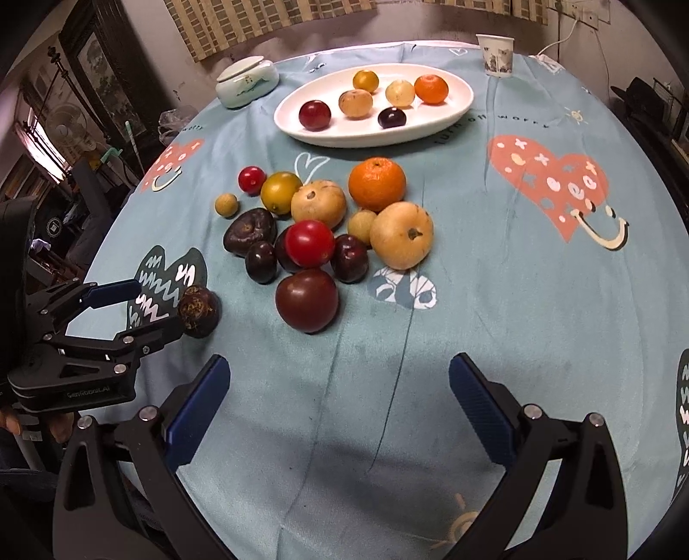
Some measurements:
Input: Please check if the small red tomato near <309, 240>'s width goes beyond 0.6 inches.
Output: Yes
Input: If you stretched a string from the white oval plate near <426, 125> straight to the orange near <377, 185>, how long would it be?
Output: I'd say 3.5 inches.
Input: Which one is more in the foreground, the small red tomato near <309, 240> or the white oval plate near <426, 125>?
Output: The small red tomato is closer to the camera.
